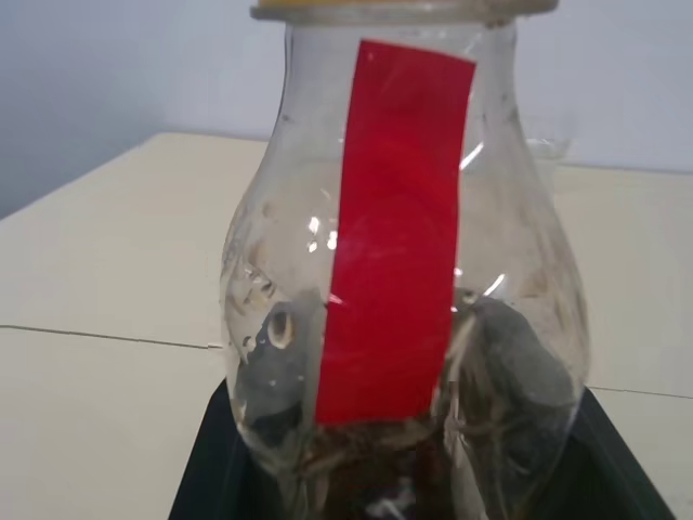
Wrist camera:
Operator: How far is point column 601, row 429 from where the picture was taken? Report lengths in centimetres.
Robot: 6.7 cm.
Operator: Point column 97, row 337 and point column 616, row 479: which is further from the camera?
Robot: Point column 97, row 337.
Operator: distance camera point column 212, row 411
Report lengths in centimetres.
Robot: 6.7 cm.
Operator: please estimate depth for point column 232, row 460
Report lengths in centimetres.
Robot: 5.9 cm.
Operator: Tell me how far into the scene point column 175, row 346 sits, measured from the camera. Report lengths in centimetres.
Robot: 22.9 cm.
